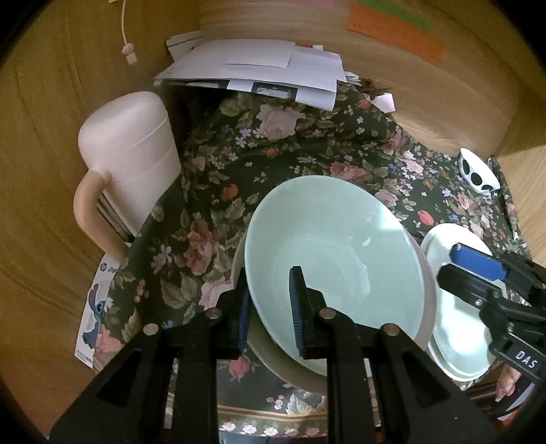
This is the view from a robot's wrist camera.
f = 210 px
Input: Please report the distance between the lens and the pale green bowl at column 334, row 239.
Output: 164 mm
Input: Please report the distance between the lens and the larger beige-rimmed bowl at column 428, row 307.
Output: 107 mm
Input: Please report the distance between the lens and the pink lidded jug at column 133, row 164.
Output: 122 mm
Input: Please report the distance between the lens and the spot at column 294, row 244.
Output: 154 mm
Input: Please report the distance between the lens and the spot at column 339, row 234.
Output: 165 mm
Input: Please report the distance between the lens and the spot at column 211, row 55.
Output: 199 mm
